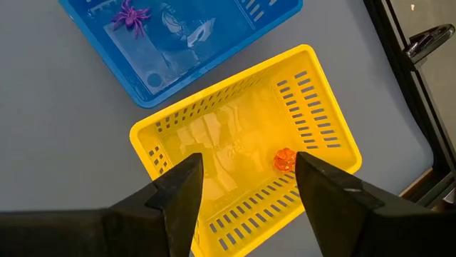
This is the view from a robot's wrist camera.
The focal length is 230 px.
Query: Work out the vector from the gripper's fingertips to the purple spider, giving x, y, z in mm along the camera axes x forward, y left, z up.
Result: (86, 94, 115)
